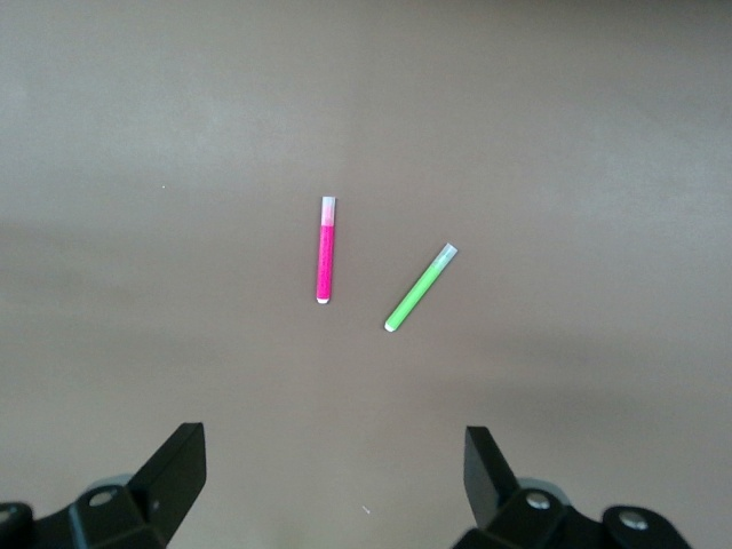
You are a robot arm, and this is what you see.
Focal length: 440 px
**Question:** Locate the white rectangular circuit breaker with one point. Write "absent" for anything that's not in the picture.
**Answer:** absent

